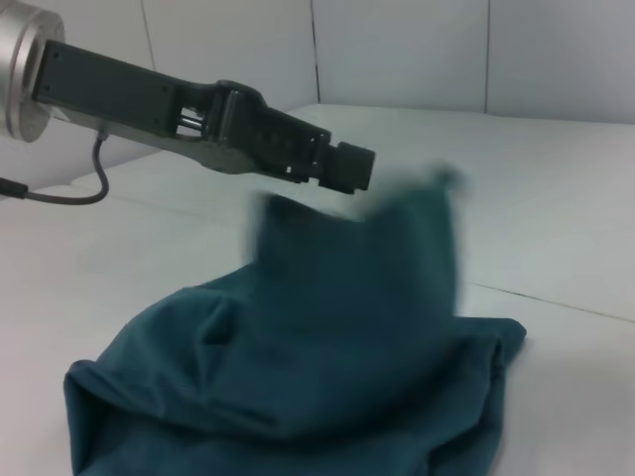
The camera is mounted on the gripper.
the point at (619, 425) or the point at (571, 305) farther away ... The point at (571, 305)
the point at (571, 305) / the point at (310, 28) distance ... 0.93 m
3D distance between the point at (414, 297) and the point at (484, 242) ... 0.26 m
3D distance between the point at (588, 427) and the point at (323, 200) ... 0.45 m
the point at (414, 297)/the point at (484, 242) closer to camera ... The point at (414, 297)
